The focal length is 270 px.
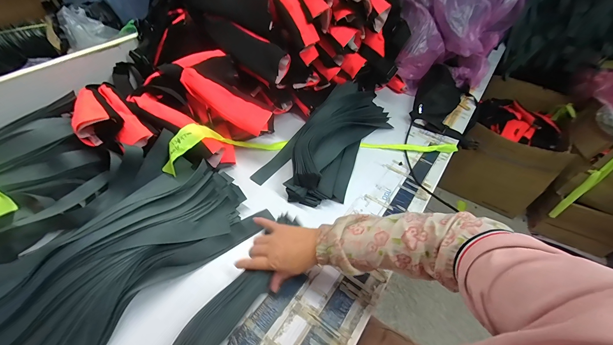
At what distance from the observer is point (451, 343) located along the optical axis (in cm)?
107.6

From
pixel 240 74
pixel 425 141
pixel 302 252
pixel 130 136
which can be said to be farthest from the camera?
pixel 425 141

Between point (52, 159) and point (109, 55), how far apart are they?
31.5 centimetres

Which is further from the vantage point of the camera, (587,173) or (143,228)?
(587,173)

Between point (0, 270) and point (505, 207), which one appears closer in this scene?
point (0, 270)

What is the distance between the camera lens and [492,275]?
0.287m

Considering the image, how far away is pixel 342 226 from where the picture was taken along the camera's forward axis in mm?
434

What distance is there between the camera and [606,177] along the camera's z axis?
1.096 meters

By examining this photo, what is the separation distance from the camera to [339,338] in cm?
45.5

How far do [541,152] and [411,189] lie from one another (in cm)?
91.2

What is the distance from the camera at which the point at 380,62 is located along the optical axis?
32.14 inches

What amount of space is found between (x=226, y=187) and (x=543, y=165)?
1393 millimetres

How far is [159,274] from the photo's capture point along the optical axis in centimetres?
48.9

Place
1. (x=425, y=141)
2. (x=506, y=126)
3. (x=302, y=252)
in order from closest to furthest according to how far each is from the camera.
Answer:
(x=302, y=252) < (x=425, y=141) < (x=506, y=126)

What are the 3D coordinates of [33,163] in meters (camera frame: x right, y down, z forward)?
(-0.566, -0.018, 0.552)

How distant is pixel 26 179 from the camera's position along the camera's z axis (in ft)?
1.767

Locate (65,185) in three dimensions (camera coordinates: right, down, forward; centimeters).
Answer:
(-52.3, 2.9, 57.8)

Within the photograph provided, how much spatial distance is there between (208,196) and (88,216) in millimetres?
234

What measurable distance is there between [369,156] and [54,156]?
736mm

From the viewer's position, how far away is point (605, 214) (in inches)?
46.81

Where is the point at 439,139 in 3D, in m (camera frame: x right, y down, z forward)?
(0.401, -0.099, 0.802)

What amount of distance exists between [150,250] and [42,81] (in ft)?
1.707
